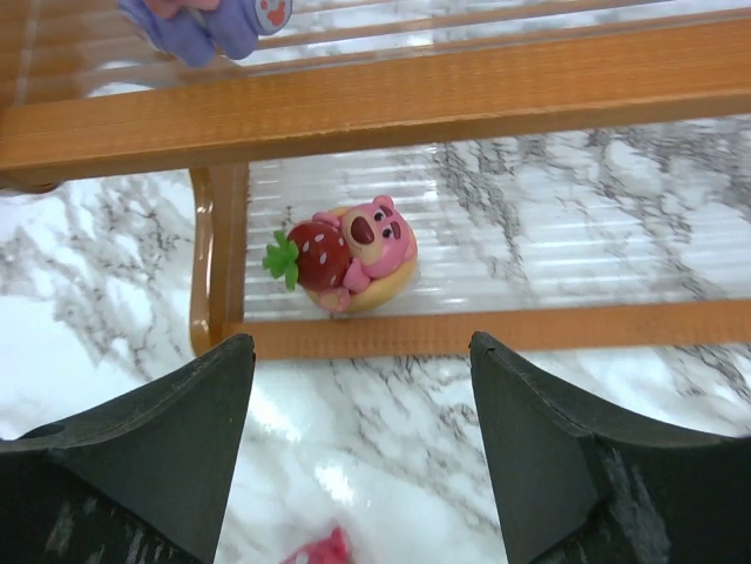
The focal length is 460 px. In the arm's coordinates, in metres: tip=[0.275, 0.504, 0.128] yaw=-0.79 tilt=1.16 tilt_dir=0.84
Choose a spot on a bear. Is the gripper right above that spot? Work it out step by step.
Bear: at (356, 250)
Where the gripper would land: (395, 375)
Offset right in the picture ≈ -0.010 m
Offset up in the picture ≈ 0.051 m
Picture right, in the arm's axes = (cos(yaw), sin(yaw)) = (cos(-0.79), sin(-0.79)) = (0.704, -0.710)
Picture up, in the arm's axes = (-sin(yaw), cos(yaw)) = (0.710, 0.704)
Move = offset right × picture right + offset up × picture up = -0.010 × (0.704, -0.710) + 0.051 × (0.710, 0.704) = (0.029, 0.043) m
Target = tip + move = (0.275, 0.504) + (0.029, 0.043) = (0.304, 0.547) m
Distance to move = √(0.029² + 0.043²) = 0.052 m
Lined up (within 0.02 m)? 0.052 ≥ 0.02, so no
